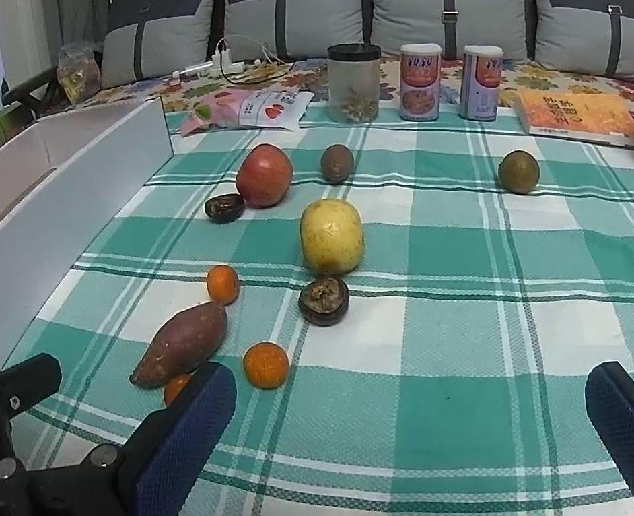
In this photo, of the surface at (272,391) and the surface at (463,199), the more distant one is the surface at (463,199).
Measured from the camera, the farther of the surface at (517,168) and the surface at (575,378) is the surface at (517,168).
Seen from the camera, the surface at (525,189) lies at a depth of 41.6 centimetres.
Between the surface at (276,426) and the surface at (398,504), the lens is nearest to the surface at (398,504).
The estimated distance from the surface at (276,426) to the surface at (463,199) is 30.8 centimetres.
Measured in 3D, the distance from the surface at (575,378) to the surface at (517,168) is 25.6 centimetres.
